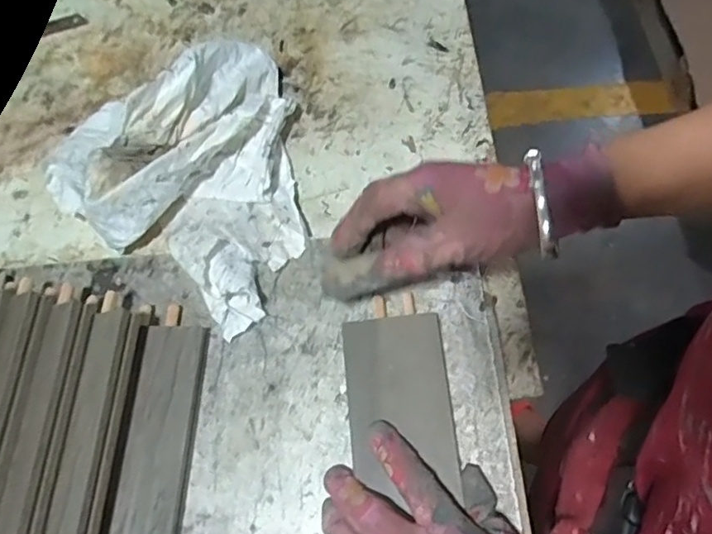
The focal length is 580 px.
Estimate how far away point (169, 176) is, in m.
0.416
